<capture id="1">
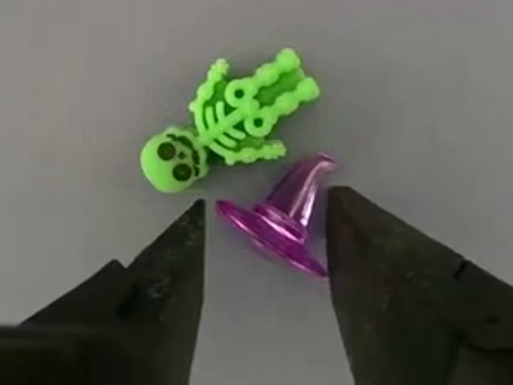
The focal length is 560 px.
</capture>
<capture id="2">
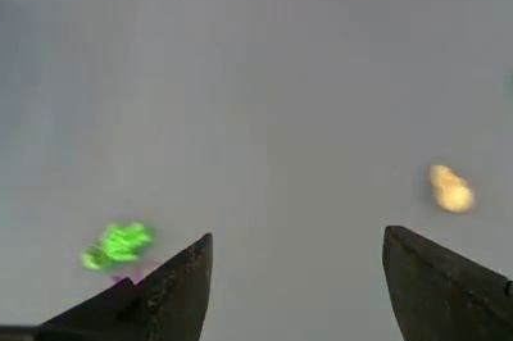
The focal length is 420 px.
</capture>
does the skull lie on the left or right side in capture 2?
right
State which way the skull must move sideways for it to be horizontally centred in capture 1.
right
